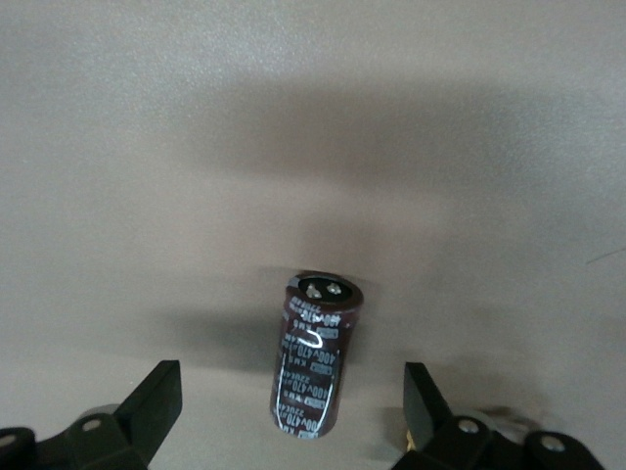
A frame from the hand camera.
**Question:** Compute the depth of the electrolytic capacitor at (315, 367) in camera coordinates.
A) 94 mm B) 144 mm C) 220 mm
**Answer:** B)

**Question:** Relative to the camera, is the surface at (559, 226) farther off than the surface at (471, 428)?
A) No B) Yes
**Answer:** B)

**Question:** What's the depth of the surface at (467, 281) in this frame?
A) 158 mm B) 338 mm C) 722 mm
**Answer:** A)

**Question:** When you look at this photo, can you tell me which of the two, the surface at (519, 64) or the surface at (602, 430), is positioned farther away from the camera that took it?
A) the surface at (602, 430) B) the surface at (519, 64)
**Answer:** A)

